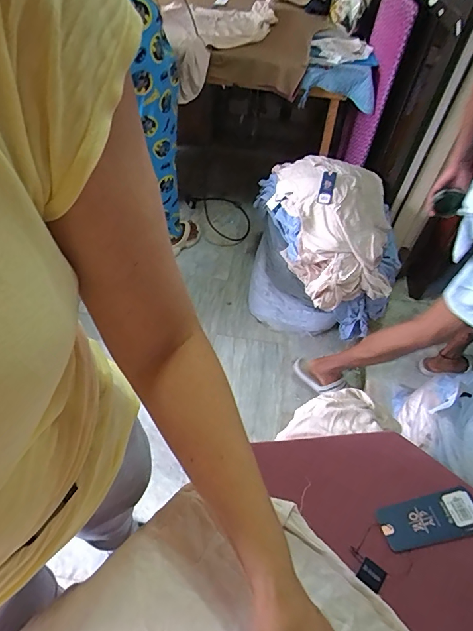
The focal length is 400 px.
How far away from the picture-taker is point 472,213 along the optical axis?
2.882 feet

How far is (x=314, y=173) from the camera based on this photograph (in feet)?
4.45

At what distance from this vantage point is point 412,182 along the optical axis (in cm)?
148.7

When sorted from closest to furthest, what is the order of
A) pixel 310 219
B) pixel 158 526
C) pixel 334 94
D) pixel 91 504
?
pixel 91 504 → pixel 158 526 → pixel 310 219 → pixel 334 94

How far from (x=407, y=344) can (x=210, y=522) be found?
88.1 centimetres

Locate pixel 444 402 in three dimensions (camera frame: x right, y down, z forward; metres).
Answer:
(0.605, 0.253, 1.152)

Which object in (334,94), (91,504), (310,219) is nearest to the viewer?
(91,504)

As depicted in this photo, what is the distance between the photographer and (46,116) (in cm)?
19.0

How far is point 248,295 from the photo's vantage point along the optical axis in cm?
169.1

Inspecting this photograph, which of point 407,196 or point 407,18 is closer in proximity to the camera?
point 407,18

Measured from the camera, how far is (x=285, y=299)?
1.53 m

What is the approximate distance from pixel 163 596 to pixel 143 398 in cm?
22.5

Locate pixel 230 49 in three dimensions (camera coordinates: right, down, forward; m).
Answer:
(-0.021, -0.989, 1.475)

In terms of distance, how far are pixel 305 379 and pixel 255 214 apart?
965 mm

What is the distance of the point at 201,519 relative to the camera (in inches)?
18.09

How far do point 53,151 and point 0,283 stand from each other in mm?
71

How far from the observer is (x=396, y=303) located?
5.664 ft

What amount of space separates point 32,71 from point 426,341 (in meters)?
1.15

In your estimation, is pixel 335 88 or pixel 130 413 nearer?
pixel 130 413

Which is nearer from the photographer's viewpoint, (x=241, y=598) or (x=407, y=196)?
(x=241, y=598)

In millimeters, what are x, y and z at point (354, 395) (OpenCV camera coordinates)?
(273, 185, 919)

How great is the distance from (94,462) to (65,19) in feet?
1.18

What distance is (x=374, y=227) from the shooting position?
1.34 m
